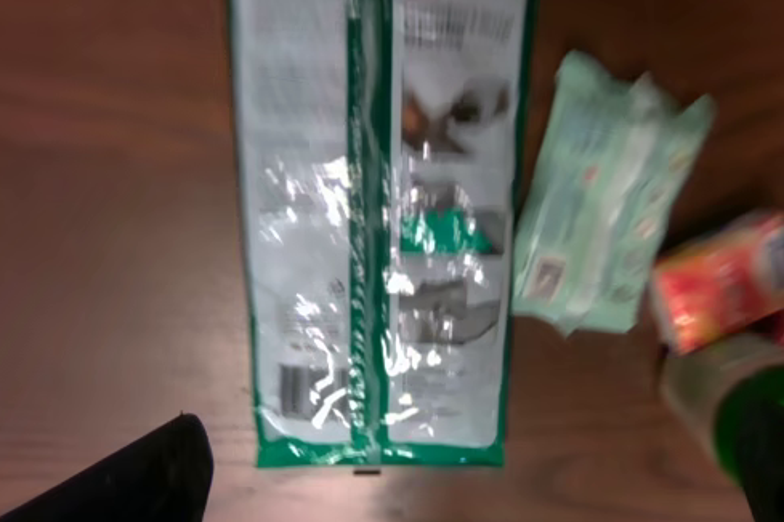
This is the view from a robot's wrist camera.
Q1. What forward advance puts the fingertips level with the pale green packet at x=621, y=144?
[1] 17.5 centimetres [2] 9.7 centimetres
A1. 1

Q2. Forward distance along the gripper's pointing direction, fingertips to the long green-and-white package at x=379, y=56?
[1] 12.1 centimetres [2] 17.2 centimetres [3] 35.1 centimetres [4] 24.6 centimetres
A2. 2

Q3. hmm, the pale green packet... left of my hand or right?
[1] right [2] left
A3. 1

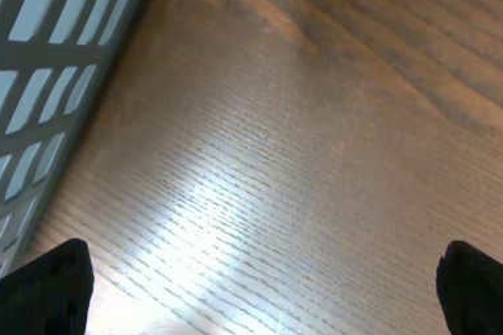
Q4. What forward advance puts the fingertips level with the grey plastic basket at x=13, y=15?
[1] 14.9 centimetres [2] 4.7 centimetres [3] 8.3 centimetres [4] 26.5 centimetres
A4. 2

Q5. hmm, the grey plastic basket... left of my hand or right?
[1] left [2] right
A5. 1

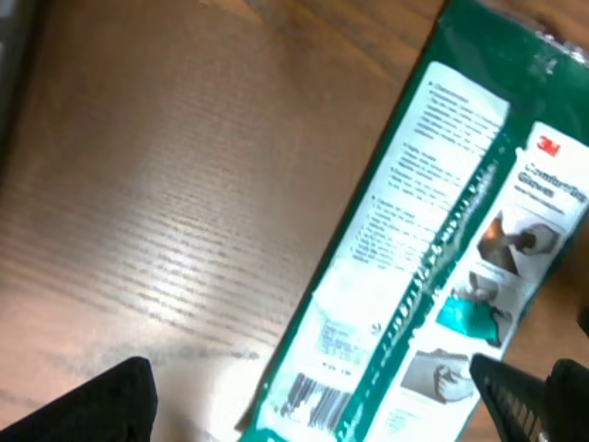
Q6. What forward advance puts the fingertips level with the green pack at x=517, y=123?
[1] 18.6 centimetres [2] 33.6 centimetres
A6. 1

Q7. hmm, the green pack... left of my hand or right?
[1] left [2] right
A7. 2

